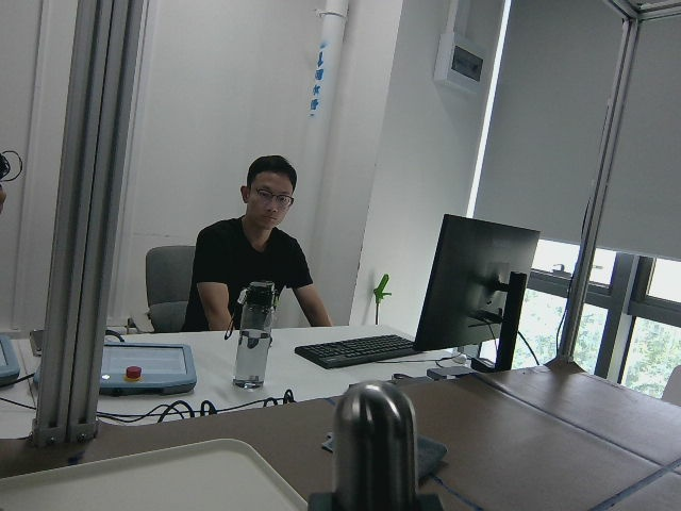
Q1. Please report the distance between the lens and the point at column 310, row 97.
A1. About 2.92 metres.

Q2. What is the depth value of the point at column 472, row 365?
A2. About 1.49 metres.

Q3. the depth at the point at column 181, row 268?
A3. About 2.16 metres.

Q4. I'd like to know how much farther the point at column 251, row 151 is than the point at column 31, row 101 from where the camera is.
A4. About 0.62 metres.

